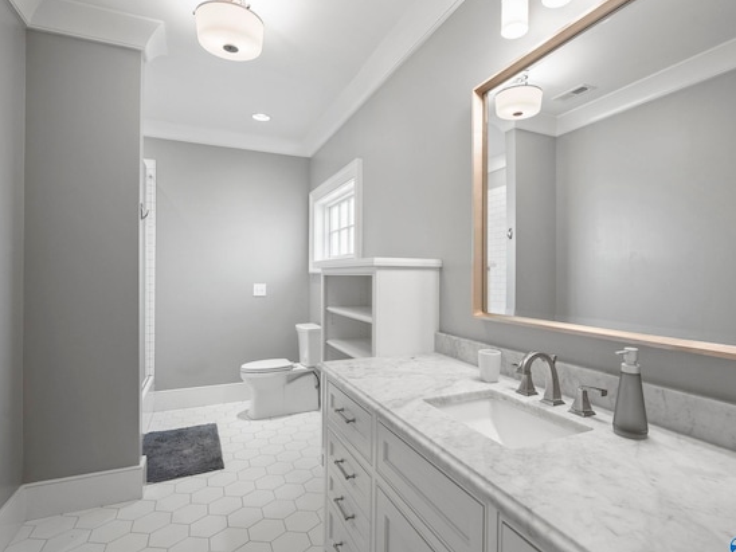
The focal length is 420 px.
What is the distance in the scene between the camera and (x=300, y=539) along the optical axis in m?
1.92

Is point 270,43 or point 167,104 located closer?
point 270,43

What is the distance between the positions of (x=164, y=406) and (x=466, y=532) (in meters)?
3.58

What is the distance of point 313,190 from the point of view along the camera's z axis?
13.7 ft

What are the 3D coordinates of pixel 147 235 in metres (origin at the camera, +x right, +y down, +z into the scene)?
(-1.92, -0.35, 3.72)

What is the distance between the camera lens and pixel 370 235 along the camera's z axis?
9.61 feet

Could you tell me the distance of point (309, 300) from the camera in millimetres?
4365

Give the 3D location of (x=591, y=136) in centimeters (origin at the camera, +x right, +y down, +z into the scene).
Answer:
(68, -42, 125)

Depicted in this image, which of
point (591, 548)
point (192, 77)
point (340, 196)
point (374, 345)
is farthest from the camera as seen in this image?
point (340, 196)

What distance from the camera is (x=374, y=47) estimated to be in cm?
255

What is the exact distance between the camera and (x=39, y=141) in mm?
2196

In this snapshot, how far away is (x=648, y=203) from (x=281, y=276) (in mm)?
3579

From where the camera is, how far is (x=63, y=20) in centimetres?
221

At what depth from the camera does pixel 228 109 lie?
3.47 metres

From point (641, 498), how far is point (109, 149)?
269 centimetres

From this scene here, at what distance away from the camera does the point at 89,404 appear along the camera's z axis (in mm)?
2277

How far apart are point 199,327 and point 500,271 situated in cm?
314

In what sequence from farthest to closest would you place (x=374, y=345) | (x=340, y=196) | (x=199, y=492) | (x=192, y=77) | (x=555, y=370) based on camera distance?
(x=340, y=196) → (x=192, y=77) → (x=199, y=492) → (x=374, y=345) → (x=555, y=370)

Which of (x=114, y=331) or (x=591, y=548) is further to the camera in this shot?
(x=114, y=331)

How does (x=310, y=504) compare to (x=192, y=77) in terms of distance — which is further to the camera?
(x=192, y=77)

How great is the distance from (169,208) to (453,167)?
2.90 meters

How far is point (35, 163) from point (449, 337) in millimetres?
2251

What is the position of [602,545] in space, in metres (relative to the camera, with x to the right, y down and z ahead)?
(0.35, 0.40, 0.61)
